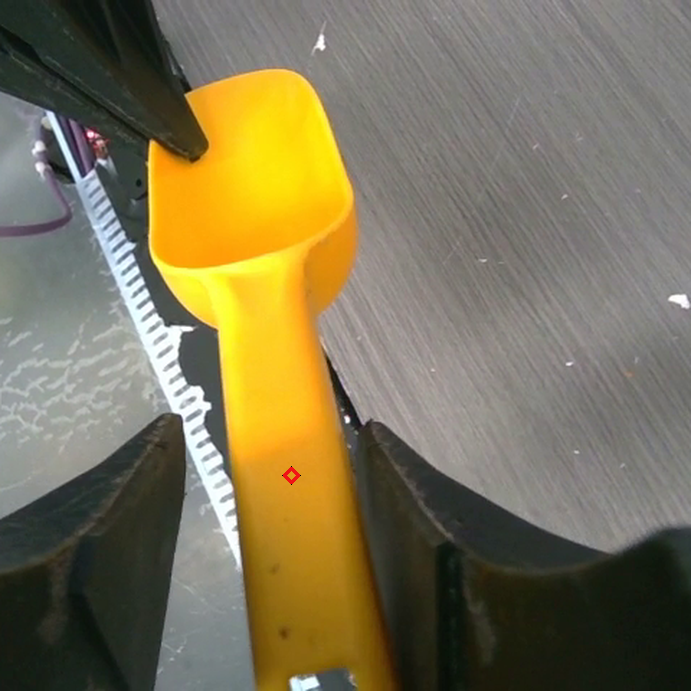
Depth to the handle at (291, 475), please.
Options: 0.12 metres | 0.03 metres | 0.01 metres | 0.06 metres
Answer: 0.12 metres
